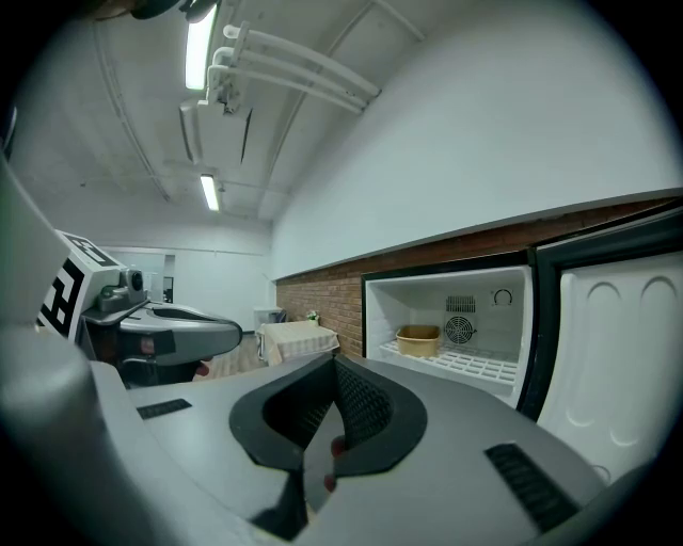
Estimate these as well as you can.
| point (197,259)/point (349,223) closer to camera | Point (349,223) |
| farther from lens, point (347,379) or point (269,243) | Point (269,243) |
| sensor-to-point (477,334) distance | 0.35 m |
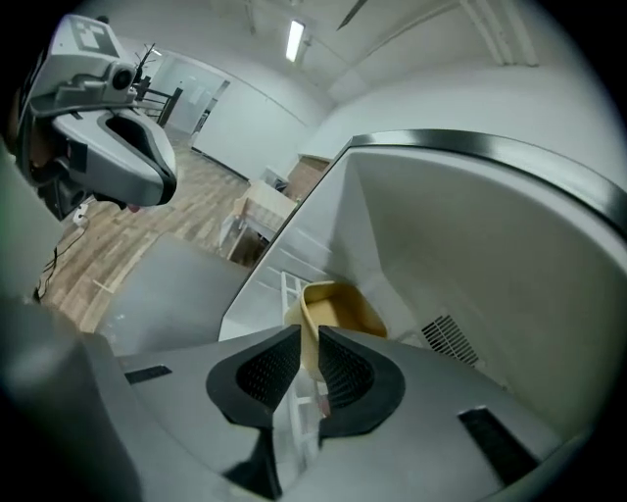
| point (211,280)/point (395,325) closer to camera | Point (395,325) |
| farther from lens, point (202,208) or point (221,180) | Point (221,180) |
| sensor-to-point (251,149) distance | 2.94 m |
